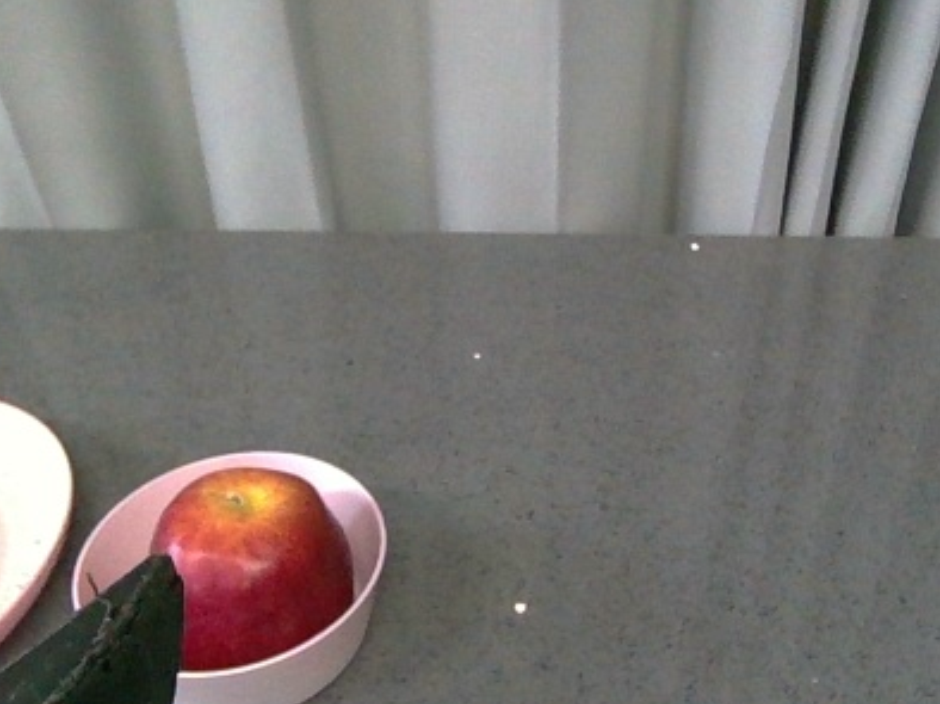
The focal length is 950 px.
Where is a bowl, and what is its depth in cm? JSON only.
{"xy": [261, 690], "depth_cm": 34.6}
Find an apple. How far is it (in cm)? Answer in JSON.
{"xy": [254, 542], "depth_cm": 34.2}
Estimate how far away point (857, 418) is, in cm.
52.3
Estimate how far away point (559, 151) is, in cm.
66.4
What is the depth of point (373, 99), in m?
0.696
